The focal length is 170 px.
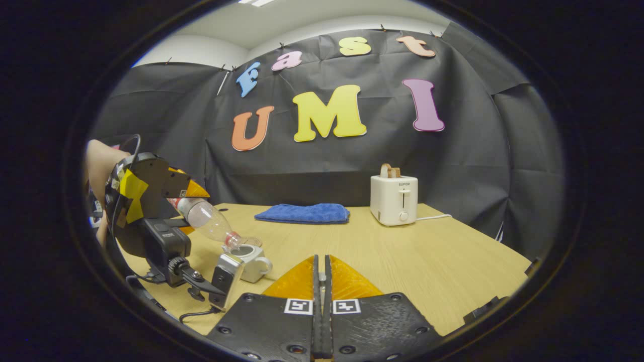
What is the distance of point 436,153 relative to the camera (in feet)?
1.82

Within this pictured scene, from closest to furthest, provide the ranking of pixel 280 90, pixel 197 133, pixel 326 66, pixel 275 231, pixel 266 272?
1. pixel 266 272
2. pixel 275 231
3. pixel 326 66
4. pixel 280 90
5. pixel 197 133

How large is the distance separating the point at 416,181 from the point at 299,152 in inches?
21.73

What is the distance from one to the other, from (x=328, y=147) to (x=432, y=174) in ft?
1.62

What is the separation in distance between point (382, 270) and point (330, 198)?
1.727 feet

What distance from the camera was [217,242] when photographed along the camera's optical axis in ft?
1.15

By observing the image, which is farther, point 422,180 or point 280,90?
point 280,90

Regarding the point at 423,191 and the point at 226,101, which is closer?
the point at 423,191

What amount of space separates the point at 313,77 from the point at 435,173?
0.86 m

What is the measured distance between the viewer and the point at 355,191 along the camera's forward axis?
2.327 ft

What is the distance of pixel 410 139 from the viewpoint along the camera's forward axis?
0.58 m

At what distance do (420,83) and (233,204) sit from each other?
4.095 ft

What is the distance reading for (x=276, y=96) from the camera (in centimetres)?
81.3

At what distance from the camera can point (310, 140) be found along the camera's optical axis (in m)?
0.75

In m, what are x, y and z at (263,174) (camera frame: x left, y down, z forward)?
(0.331, -0.064, 0.825)

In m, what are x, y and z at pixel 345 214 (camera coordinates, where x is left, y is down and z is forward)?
(-0.071, 0.117, 0.541)

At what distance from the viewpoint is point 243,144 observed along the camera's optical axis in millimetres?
878

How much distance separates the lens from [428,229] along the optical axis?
1.270 feet

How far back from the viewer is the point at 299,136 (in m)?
0.77

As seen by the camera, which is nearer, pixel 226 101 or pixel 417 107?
pixel 417 107

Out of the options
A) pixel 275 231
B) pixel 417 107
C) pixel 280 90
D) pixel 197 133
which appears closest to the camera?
pixel 275 231

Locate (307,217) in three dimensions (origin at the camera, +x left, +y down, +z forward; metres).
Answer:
(0.060, 0.130, 0.543)

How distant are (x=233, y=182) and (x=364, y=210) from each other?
811mm
